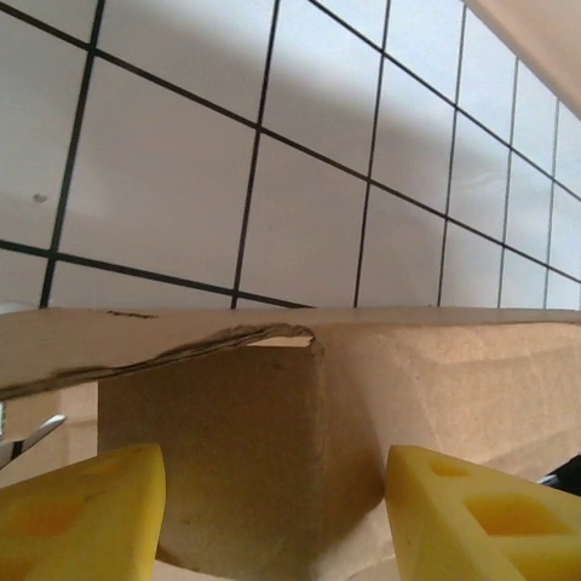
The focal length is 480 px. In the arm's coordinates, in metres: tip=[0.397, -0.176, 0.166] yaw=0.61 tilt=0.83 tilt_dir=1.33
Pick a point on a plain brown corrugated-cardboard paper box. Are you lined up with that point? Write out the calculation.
Plain brown corrugated-cardboard paper box: pixel (274, 410)
Where the gripper would land if it went straight down: (274, 467)
Offset right in the picture ≈ -0.005 m
Offset up in the picture ≈ 0.012 m
Picture right, in the arm's axes = (cos(yaw), sin(yaw)) = (cos(0.61), sin(0.61)) = (0.820, 0.573)
Picture up, in the arm's axes = (-sin(yaw), cos(yaw)) = (-0.573, 0.820)
Move = offset right × picture right + offset up × picture up = -0.005 × (0.820, 0.573) + 0.012 × (-0.573, 0.820) = (-0.011, 0.007) m
Target = tip + move = (0.397, -0.176) + (-0.011, 0.007) = (0.386, -0.169) m
Distance to move = √((-0.011)² + 0.007²) = 0.013 m
Lined up (within 0.02 m)? 0.013 < 0.02, so yes
